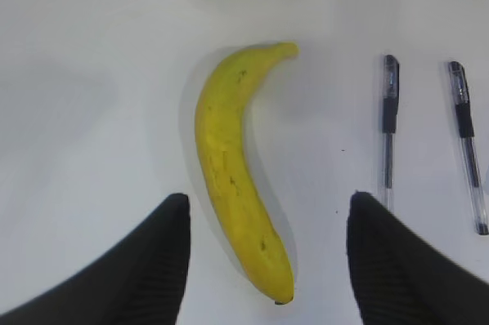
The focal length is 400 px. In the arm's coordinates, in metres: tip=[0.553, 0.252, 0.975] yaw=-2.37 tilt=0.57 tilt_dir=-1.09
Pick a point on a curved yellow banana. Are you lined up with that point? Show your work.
Curved yellow banana: at (238, 170)
Where the gripper would land: (223, 201)
Error right in the image ~ 0.010 m
Error up in the image ~ 0.021 m
Image right, in the arm's axes = (cos(yaw), sin(yaw)) = (cos(-2.37), sin(-2.37)) = (-0.717, -0.697)
Image up, in the arm's axes = (-sin(yaw), cos(yaw)) = (0.697, -0.717)
Move = error right * image right + error up * image up = 0.010 * (-0.717, -0.697) + 0.021 * (0.697, -0.717) = (0.007, -0.022) m
Goal = tip + move = (0.553, 0.252) + (0.007, -0.022) = (0.560, 0.230) m
Length of the move = sqrt(0.007**2 + (-0.022)**2) = 0.023 m
Lined up (within 0.02 m)? 0.023 >= 0.02, so no
